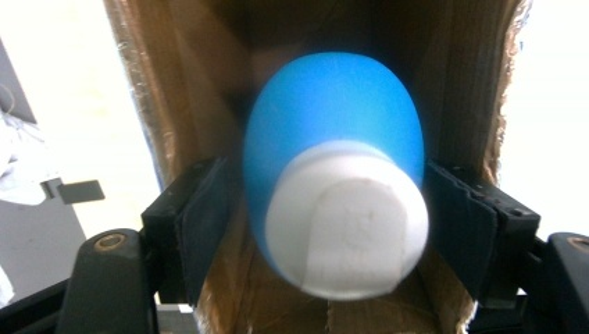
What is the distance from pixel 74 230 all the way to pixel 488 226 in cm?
141.1

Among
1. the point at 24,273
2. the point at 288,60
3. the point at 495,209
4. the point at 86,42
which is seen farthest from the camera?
the point at 24,273

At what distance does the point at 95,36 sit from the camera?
244mm

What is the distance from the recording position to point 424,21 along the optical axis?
122mm

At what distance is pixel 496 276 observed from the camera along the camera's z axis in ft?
0.23

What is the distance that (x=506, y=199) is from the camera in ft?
0.23

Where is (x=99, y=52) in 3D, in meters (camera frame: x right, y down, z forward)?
(-0.162, -0.095, 0.248)

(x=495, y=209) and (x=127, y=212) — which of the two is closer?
(x=495, y=209)

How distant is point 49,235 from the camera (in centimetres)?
115.3

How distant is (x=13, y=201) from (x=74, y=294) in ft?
4.54

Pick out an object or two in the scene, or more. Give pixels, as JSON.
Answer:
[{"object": "blue bottle", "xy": [332, 152]}]

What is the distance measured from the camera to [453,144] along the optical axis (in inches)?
3.43

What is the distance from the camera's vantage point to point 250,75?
218 mm

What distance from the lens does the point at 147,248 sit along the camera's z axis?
0.07 metres

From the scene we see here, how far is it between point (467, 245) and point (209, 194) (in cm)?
6.7

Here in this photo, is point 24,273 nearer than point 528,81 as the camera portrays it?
No

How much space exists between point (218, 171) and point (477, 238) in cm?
6.9

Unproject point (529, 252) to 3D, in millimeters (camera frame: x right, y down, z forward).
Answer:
(52, 19, 66)
